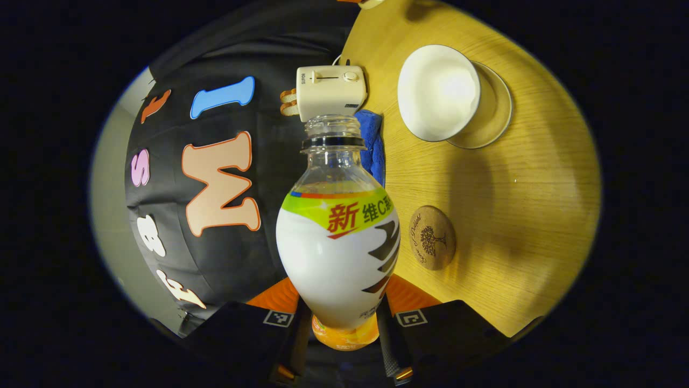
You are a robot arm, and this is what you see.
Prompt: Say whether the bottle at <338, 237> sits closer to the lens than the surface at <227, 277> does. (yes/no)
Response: Yes.

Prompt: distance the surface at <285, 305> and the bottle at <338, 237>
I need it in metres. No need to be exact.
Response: 0.07 metres.

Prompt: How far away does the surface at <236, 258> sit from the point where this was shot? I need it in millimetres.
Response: 629 millimetres.

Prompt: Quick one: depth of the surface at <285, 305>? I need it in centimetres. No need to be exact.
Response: 8 centimetres.

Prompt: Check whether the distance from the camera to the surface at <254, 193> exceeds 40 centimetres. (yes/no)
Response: Yes.

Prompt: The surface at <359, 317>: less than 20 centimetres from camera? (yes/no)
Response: Yes.

